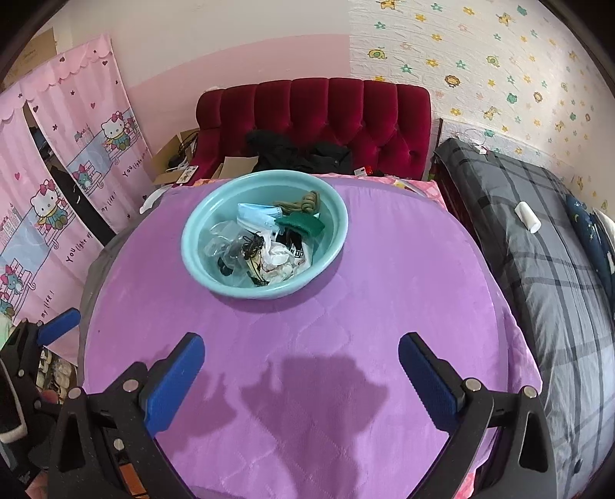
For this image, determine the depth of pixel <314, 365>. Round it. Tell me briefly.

Looks like 32 cm.

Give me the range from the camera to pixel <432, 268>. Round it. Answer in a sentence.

That's 38 cm.

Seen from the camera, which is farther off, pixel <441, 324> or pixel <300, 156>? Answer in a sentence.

Pixel <300, 156> is farther.

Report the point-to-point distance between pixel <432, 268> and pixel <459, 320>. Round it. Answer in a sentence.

The distance is about 11 cm.

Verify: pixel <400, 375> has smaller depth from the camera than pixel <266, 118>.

Yes

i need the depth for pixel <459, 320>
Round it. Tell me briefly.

Somewhere near 32 cm.

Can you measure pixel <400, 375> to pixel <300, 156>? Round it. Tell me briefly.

approx 98 cm

